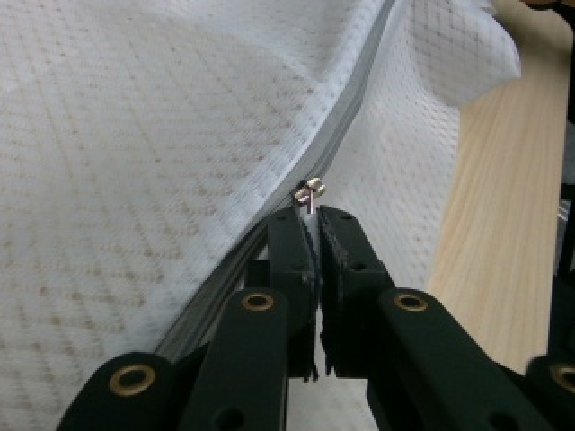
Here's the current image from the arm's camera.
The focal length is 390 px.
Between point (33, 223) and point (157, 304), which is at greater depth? Point (33, 223)
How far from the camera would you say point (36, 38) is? 15.8 centimetres
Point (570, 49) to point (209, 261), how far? 38.2 centimetres
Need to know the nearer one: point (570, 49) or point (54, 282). Point (54, 282)
